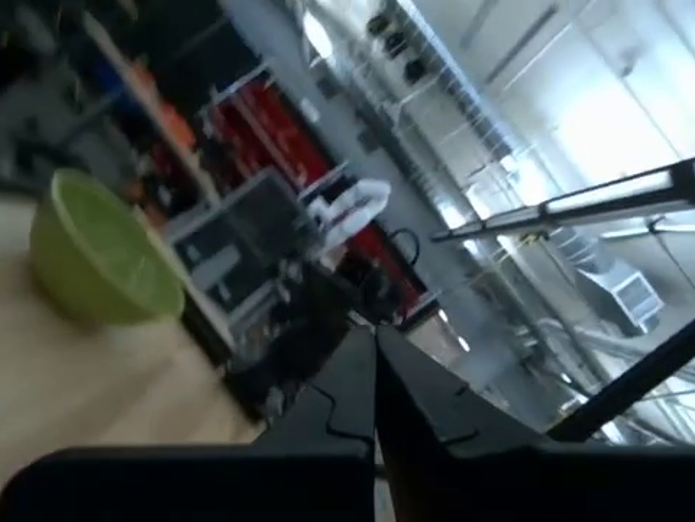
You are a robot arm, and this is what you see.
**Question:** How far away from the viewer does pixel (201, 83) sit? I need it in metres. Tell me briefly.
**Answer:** It's 3.99 m away.

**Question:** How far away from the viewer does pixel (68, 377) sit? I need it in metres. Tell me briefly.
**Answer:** It's 0.41 m away.

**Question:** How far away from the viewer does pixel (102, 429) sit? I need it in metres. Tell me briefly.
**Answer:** It's 0.41 m away.

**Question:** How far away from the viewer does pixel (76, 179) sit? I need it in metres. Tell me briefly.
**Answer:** It's 0.50 m away.

